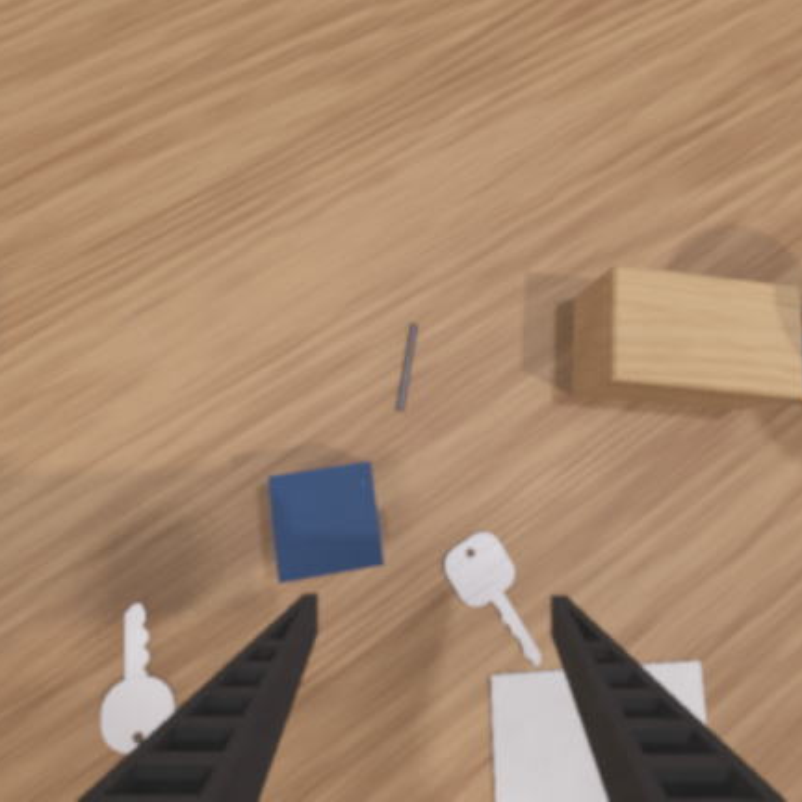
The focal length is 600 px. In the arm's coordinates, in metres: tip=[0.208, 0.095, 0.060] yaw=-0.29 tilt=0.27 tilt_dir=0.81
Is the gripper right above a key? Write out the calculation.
Key: at (487, 582)
Where the gripper would land: (410, 567)
Offset right in the image: about 0.030 m
Offset up in the image: about -0.006 m
Image right, in the arm's axes = (cos(yaw), sin(yaw)) = (cos(-0.29), sin(-0.29)) = (0.958, -0.286)
Image up, in the arm's axes = (-sin(yaw), cos(yaw)) = (0.286, 0.958)
Move = offset right * image right + offset up * image up = 0.030 * (0.958, -0.286) + (-0.006) * (0.286, 0.958) = (0.027, -0.014) m
New position = tip + move = (0.208, 0.095) + (0.027, -0.014) = (0.235, 0.081) m
Length of the move = sqrt(0.027^2 + (-0.014)^2) = 0.030 m
Lined up (within 0.02 m)? 0.030 >= 0.02, so no
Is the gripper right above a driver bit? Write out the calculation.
Driver bit: at (407, 366)
Where the gripper would land: (410, 567)
Offset right in the image: about -0.002 m
Offset up in the image: about 0.081 m
Image right, in the arm's axes = (cos(yaw), sin(yaw)) = (cos(-0.29), sin(-0.29)) = (0.958, -0.286)
Image up, in the arm's axes = (-sin(yaw), cos(yaw)) = (0.286, 0.958)
Move = offset right * image right + offset up * image up = -0.002 * (0.958, -0.286) + 0.081 * (0.286, 0.958) = (0.021, 0.078) m
New position = tip + move = (0.208, 0.095) + (0.021, 0.078) = (0.229, 0.173) m
Length of the move = sqrt(0.021^2 + 0.078^2) = 0.081 m
Lined up (within 0.02 m)? 0.081 >= 0.02, so no
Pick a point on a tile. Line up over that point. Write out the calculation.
Tile: at (554, 736)
Where the gripper would land: (410, 567)
Offset right in the image: about 0.056 m
Offset up in the image: about -0.063 m
Image right, in the arm's axes = (cos(yaw), sin(yaw)) = (cos(-0.29), sin(-0.29)) = (0.958, -0.286)
Image up, in the arm's axes = (-sin(yaw), cos(yaw)) = (0.286, 0.958)
Move = offset right * image right + offset up * image up = 0.056 * (0.958, -0.286) + (-0.063) * (0.286, 0.958) = (0.036, -0.076) m
New position = tip + move = (0.208, 0.095) + (0.036, -0.076) = (0.244, 0.019) m
Length of the move = sqrt(0.036^2 + (-0.076)^2) = 0.084 m
Lined up before moving (within 0.02 m)? 0.084 >= 0.02, so no
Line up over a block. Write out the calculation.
Block: at (325, 522)
Where the gripper would land: (410, 567)
Offset right in the image: about -0.032 m
Offset up in the image: about 0.021 m
Image right, in the arm's axes = (cos(yaw), sin(yaw)) = (cos(-0.29), sin(-0.29)) = (0.958, -0.286)
Image up, in the arm's axes = (-sin(yaw), cos(yaw)) = (0.286, 0.958)
Move = offset right * image right + offset up * image up = -0.032 * (0.958, -0.286) + 0.021 * (0.286, 0.958) = (-0.025, 0.029) m
New position = tip + move = (0.208, 0.095) + (-0.025, 0.029) = (0.183, 0.124) m
Length of the move = sqrt((-0.025)^2 + 0.029^2) = 0.038 m
Lined up before moving (within 0.02 m)? 0.038 >= 0.02, so no
